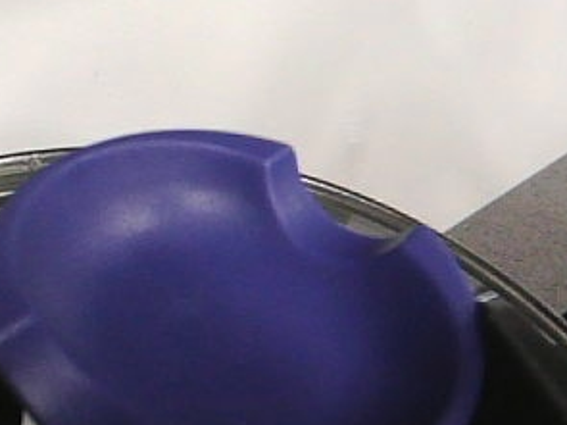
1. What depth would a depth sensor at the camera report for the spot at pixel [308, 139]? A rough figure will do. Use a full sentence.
The distance between the lens and the spot at pixel [308, 139] is 18 inches.
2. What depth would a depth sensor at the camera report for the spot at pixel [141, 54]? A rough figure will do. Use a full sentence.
The distance between the lens and the spot at pixel [141, 54] is 14 inches.
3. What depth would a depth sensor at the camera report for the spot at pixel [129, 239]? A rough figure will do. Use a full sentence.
The distance between the lens and the spot at pixel [129, 239] is 5 inches.
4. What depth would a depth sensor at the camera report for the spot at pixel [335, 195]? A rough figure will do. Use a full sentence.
The distance between the lens and the spot at pixel [335, 195] is 8 inches.
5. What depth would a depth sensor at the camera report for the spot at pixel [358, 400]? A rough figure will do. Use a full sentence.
The distance between the lens and the spot at pixel [358, 400] is 4 inches.
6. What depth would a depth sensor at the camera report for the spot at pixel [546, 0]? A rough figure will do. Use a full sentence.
The distance between the lens and the spot at pixel [546, 0] is 23 inches.
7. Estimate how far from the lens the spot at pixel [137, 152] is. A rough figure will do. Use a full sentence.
The spot at pixel [137, 152] lies at roughly 5 inches from the camera.
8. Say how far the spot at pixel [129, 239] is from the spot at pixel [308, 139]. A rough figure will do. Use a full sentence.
The spot at pixel [129, 239] and the spot at pixel [308, 139] sit about 14 inches from each other.
